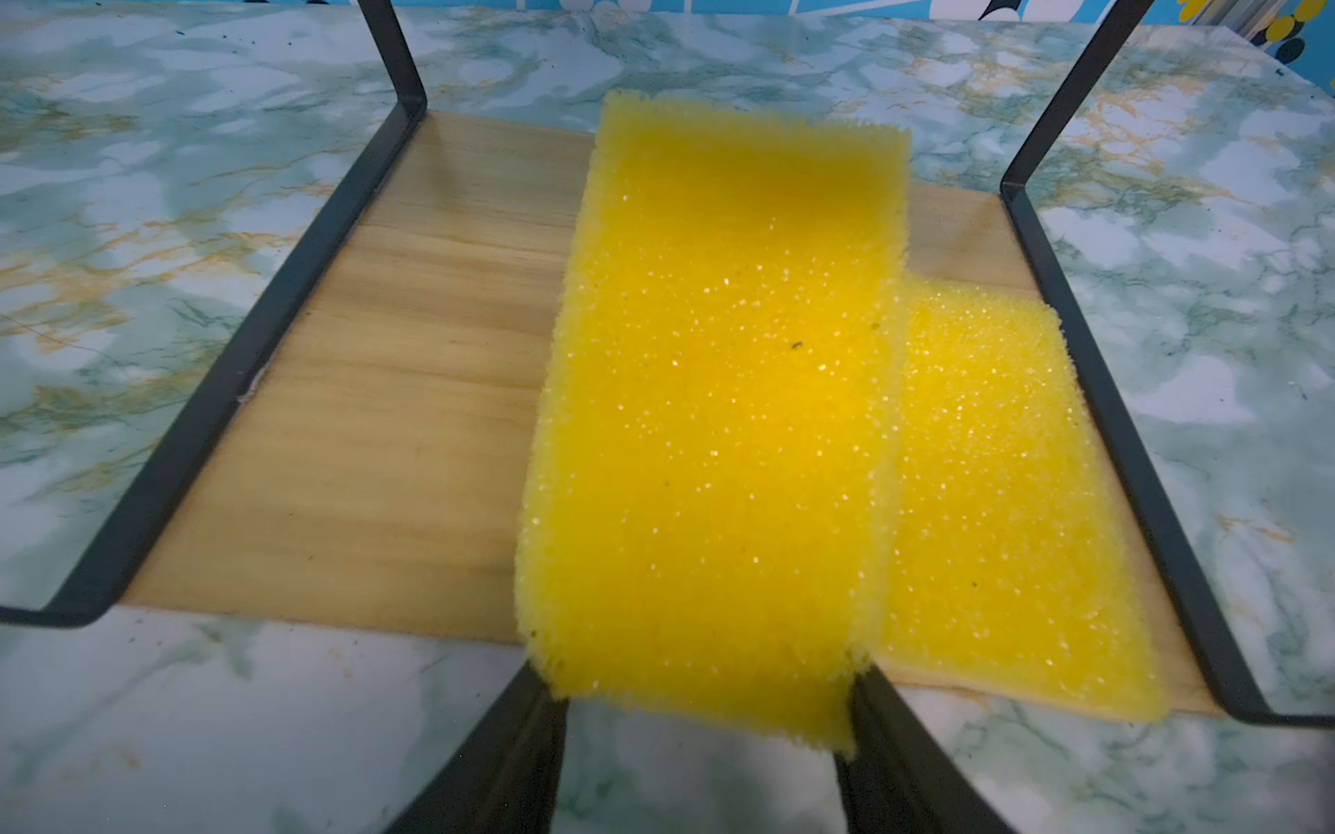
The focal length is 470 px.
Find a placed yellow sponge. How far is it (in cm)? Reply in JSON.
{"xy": [1004, 505], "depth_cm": 12.1}
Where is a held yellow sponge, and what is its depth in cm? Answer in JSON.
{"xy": [715, 404], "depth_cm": 8.7}
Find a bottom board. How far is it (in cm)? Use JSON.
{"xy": [404, 404], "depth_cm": 14.1}
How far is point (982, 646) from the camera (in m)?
0.105
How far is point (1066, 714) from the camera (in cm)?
12.7
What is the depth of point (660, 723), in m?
0.117
